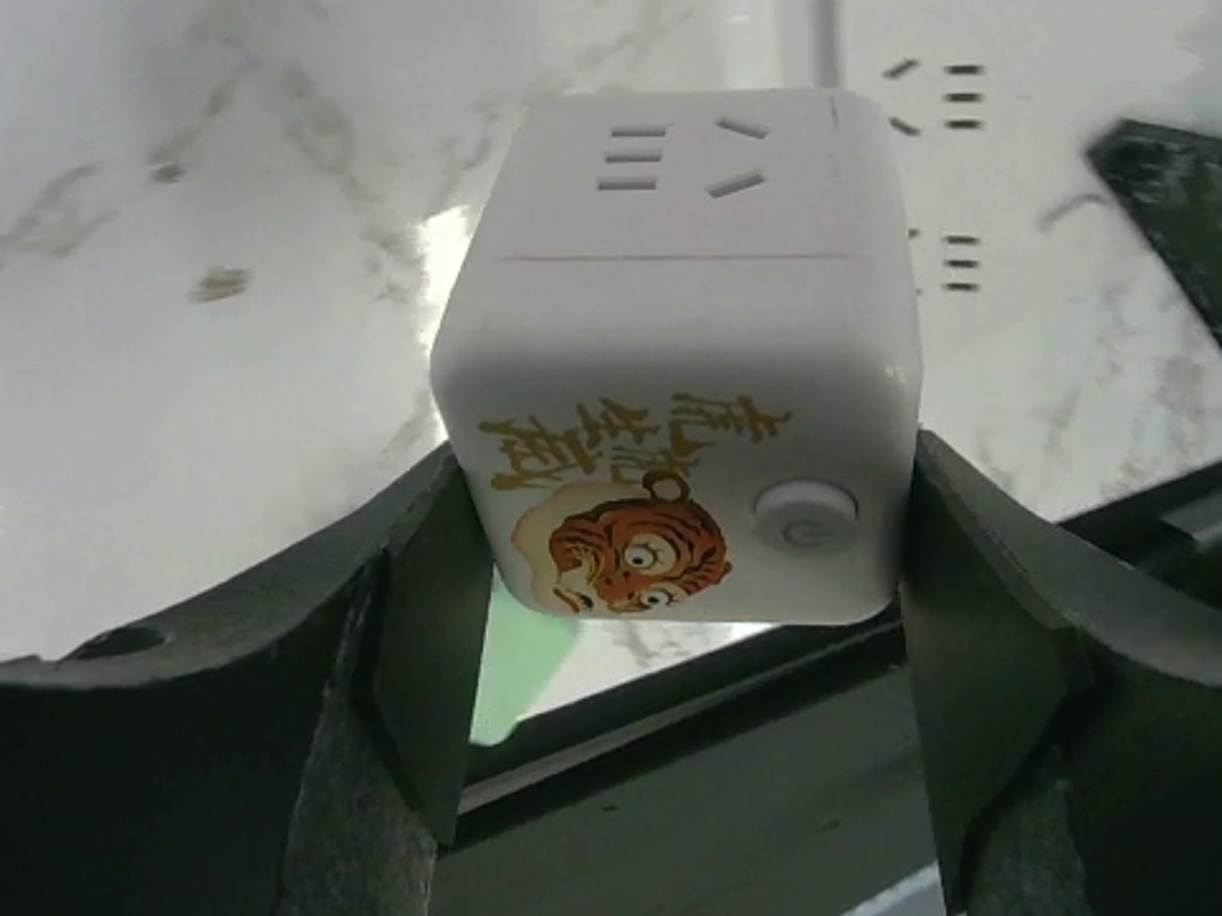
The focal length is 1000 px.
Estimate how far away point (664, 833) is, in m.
0.320
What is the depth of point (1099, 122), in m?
0.223
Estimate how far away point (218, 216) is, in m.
0.195
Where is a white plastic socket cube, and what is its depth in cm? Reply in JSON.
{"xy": [674, 368], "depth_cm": 10.8}
